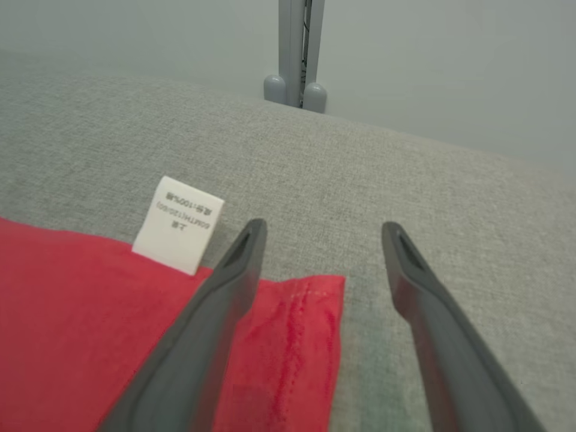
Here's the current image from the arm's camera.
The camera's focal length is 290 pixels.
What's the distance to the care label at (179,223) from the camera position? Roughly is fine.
Approximately 11 cm
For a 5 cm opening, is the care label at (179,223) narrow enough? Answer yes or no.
Yes
